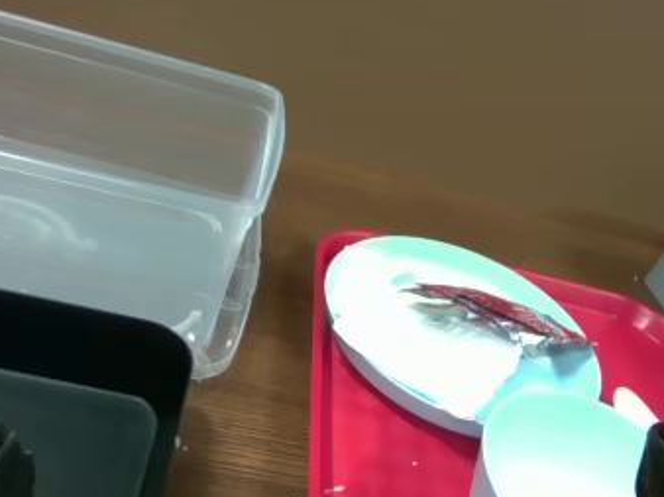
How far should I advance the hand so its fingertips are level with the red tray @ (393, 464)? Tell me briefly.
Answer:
Roughly 6.5 inches ahead of the tips.
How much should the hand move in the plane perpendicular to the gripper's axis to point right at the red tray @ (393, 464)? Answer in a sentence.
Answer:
Move 1.2 inches to the right and 6.8 inches down to align with the red tray @ (393, 464).
